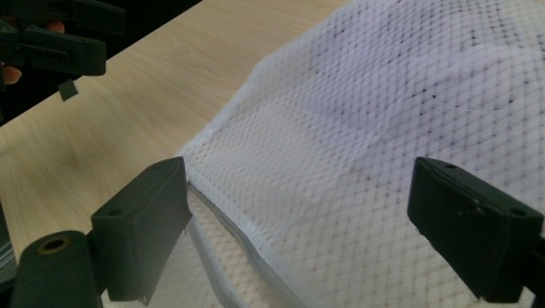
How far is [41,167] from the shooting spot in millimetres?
288

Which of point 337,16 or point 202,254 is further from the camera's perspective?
point 337,16

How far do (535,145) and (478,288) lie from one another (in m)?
0.113

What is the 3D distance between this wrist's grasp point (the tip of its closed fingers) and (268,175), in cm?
9.6

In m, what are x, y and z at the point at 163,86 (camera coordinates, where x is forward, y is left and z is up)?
(0.325, 0.126, 0.080)

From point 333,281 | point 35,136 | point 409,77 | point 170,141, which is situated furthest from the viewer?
point 35,136

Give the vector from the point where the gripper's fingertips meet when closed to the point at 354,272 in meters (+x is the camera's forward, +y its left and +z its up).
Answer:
(0.040, -0.036, -0.057)

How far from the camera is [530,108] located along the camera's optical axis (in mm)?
143

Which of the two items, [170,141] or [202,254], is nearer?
[202,254]

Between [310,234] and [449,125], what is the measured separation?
0.105 metres

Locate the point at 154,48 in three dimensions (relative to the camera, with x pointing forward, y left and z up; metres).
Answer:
(0.393, 0.165, 0.151)

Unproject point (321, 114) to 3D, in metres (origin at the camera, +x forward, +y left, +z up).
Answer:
(0.221, -0.040, 0.032)

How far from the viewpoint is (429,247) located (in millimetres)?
147

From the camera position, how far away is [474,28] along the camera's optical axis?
17.2 centimetres

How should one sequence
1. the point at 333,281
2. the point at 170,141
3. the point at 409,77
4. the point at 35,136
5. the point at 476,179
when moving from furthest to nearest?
1. the point at 35,136
2. the point at 170,141
3. the point at 409,77
4. the point at 333,281
5. the point at 476,179

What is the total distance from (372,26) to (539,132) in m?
0.138

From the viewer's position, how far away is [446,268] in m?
0.140

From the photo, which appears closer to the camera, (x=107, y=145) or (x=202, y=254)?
(x=202, y=254)

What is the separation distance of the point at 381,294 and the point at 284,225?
2.62 inches

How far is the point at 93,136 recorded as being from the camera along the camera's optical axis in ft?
0.983

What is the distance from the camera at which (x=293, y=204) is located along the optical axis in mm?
187

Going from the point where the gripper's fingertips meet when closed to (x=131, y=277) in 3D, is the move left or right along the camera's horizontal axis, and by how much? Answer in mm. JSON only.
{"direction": "left", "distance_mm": 42}

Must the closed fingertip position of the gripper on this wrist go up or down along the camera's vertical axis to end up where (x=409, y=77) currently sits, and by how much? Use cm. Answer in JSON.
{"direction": "up", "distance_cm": 5.9}

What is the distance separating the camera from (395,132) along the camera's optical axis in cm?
18.3

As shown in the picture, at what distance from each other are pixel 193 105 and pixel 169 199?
0.730ft

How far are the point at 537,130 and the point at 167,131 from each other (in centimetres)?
27.2

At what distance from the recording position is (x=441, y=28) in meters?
0.185
